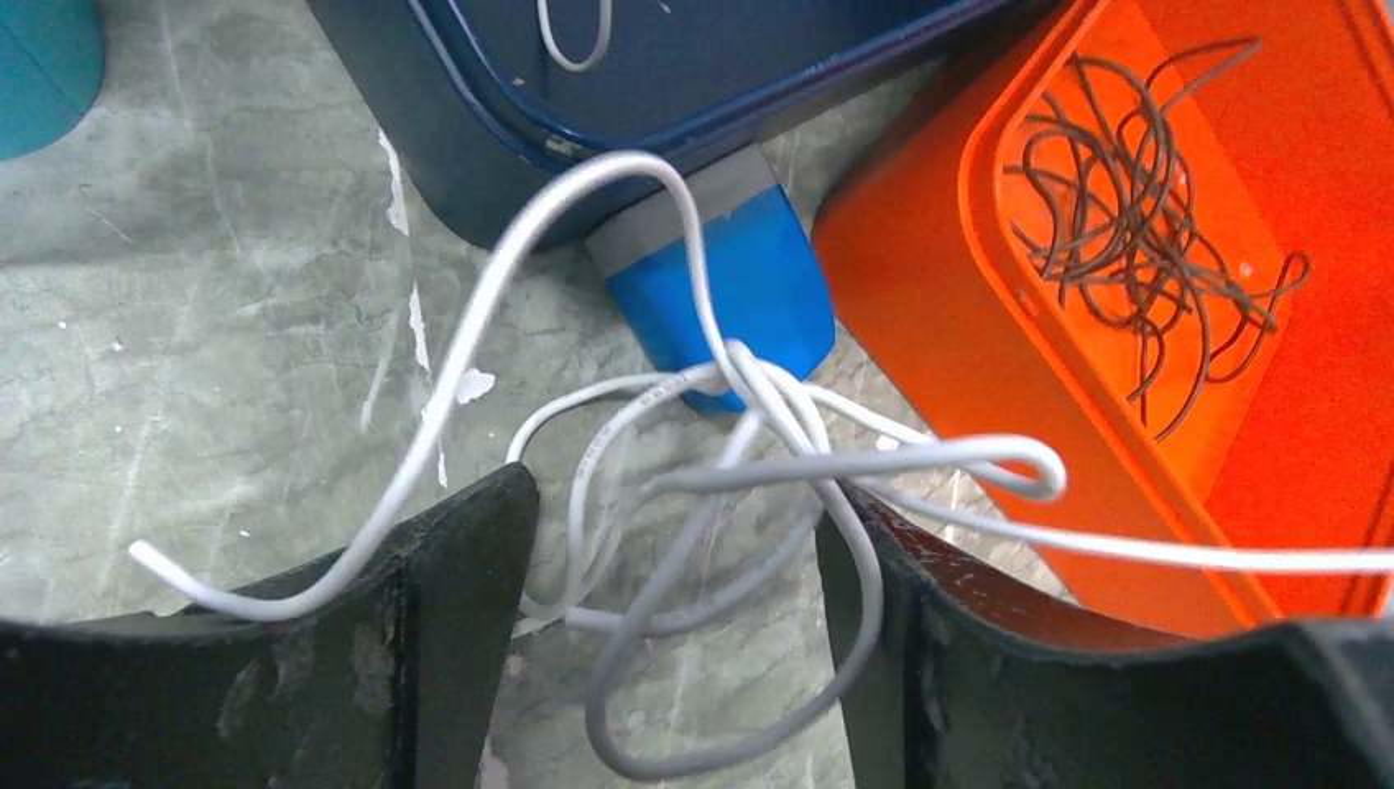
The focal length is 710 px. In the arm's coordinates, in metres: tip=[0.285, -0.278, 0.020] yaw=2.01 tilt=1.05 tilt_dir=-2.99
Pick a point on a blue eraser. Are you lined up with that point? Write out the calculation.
Blue eraser: pixel (771, 299)
Going straight down, the gripper lands at: (637, 480)
Offset right in the image: about 0.022 m
Offset up in the image: about 0.040 m
Image right, in the arm's axes = (cos(yaw), sin(yaw)) = (cos(2.01), sin(2.01)) = (-0.425, 0.905)
Image up, in the arm's axes = (-sin(yaw), cos(yaw)) = (-0.905, -0.425)
Move = offset right * image right + offset up * image up = 0.022 * (-0.425, 0.905) + 0.040 * (-0.905, -0.425) = (-0.046, 0.003) m
Target = tip + move = (0.285, -0.278) + (-0.046, 0.003) = (0.239, -0.275) m
Distance to move = sqrt((-0.046)^2 + 0.003^2) = 0.046 m
Lined up (within 0.02 m)? 0.046 >= 0.02, so no
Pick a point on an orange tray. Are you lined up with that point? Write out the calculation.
Orange tray: pixel (1269, 475)
Going straight down, the gripper lands at: (637, 480)
Offset right in the image: about 0.229 m
Offset up in the image: about 0.002 m
Image right, in the arm's axes = (cos(yaw), sin(yaw)) = (cos(2.01), sin(2.01)) = (-0.425, 0.905)
Image up, in the arm's axes = (-sin(yaw), cos(yaw)) = (-0.905, -0.425)
Move = offset right * image right + offset up * image up = 0.229 * (-0.425, 0.905) + 0.002 * (-0.905, -0.425) = (-0.099, 0.206) m
Target = tip + move = (0.285, -0.278) + (-0.099, 0.206) = (0.186, -0.072) m
Distance to move = sqrt((-0.099)^2 + 0.206^2) = 0.229 m
Lined up (within 0.02 m)? 0.229 >= 0.02, so no
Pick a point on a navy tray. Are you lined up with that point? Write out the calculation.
Navy tray: pixel (719, 69)
Going straight down, the gripper lands at: (637, 480)
Offset right in the image: about 0.017 m
Offset up in the image: about 0.102 m
Image right, in the arm's axes = (cos(yaw), sin(yaw)) = (cos(2.01), sin(2.01)) = (-0.425, 0.905)
Image up, in the arm's axes = (-sin(yaw), cos(yaw)) = (-0.905, -0.425)
Move = offset right * image right + offset up * image up = 0.017 * (-0.425, 0.905) + 0.102 * (-0.905, -0.425) = (-0.100, -0.028) m
Target = tip + move = (0.285, -0.278) + (-0.100, -0.028) = (0.185, -0.306) m
Distance to move = sqrt((-0.100)^2 + (-0.028)^2) = 0.104 m
Lined up (within 0.02 m)? 0.104 >= 0.02, so no
